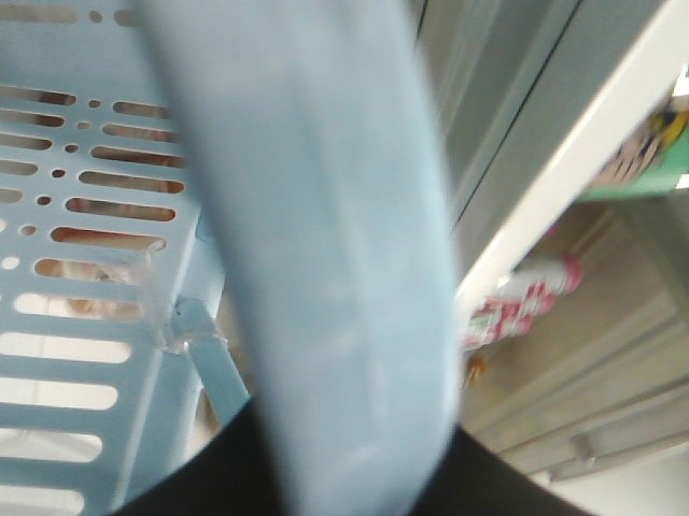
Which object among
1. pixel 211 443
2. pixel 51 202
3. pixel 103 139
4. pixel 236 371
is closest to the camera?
pixel 211 443

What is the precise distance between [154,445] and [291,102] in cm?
17.6

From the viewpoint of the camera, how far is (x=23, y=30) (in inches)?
10.99

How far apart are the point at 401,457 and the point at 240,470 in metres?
0.021

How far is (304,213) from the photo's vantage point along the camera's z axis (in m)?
0.053

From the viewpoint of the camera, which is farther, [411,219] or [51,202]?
[51,202]

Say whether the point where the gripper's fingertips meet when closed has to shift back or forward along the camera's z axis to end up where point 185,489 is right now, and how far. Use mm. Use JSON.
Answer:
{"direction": "back", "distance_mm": 58}

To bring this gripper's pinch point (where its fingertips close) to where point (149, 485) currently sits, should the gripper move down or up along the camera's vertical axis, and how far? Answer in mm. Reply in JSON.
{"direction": "down", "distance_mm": 53}

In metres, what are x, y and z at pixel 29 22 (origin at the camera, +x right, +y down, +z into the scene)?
(-0.156, -0.113, 0.276)

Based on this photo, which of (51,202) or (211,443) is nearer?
(211,443)

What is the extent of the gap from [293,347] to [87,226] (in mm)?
191

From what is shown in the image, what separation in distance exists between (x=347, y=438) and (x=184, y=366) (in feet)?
0.469

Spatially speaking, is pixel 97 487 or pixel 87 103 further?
pixel 87 103

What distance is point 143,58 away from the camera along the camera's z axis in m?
0.299

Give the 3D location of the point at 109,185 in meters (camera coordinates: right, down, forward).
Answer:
(-0.109, -0.027, 0.263)

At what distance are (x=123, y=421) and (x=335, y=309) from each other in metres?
0.170

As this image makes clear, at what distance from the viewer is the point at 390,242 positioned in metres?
0.057

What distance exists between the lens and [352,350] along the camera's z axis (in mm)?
87

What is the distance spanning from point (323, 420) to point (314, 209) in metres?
0.043

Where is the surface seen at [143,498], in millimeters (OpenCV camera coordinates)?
(-21, 29, 60)

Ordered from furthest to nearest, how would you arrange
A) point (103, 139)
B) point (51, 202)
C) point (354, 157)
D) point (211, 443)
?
point (103, 139) > point (51, 202) > point (211, 443) > point (354, 157)

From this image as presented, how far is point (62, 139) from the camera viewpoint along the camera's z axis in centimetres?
28.0

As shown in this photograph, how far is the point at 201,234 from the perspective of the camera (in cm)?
25.6

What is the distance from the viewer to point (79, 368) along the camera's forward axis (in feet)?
0.667

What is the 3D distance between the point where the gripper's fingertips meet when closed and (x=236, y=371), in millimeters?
69

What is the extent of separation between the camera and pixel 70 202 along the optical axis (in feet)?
0.827

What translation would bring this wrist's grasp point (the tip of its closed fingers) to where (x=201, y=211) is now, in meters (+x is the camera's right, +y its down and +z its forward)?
(-0.064, -0.044, 0.144)
